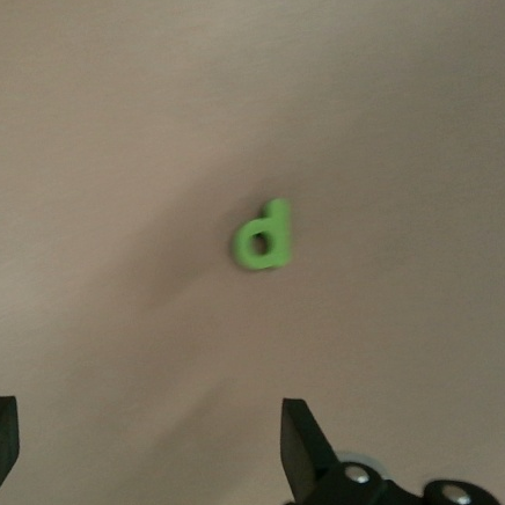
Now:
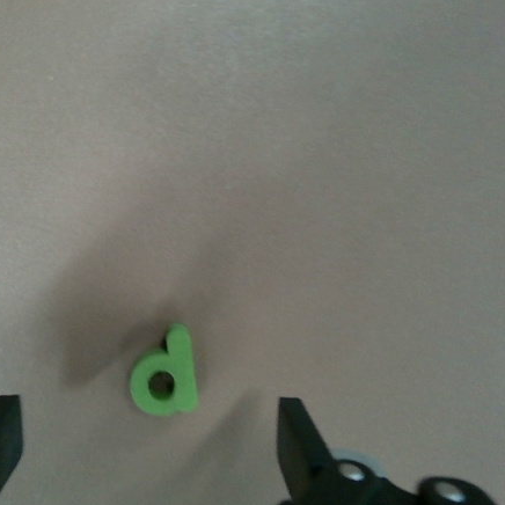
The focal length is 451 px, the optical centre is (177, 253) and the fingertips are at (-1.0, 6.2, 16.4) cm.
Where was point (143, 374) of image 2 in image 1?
[249, 234]
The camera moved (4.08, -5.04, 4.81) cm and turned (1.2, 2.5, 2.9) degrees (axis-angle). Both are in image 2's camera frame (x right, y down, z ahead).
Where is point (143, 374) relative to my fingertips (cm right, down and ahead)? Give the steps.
In image 1: (249, 234)
Lens distortion: small
Without the rotation = (249, 234) rotated by (-1.2, -2.5, -2.9) degrees = (228, 240)
Disparity in y = 240 − 374 = -134 px
Pixels from centre = 240 − 253 = -13 px
Depth = (focal length × move down − pixels from centre × move ahead) / disparity = (451 × (-5.04) − (-13) × 4.81) / (-134) = (-2273.04 − (-62.53)) / (-134) = -2210.51 / (-134) = 16.5 cm
Right of the camera = (x − centre x) × depth / focal length = (143 − 177) × 16.5 / 451 = -1.2 cm
Down from the camera = (y − centre y) × depth / focal length = (374 − 253) × 16.5 / 451 = 4.4 cm
From the fingertips = (right, down, depth) − fingertips = (-1.2, 4.4, 16.5) − (-1.0, 6.2, 16.4) = (-0.2, -1.8, 0.1) cm
Between the fingers? maybe
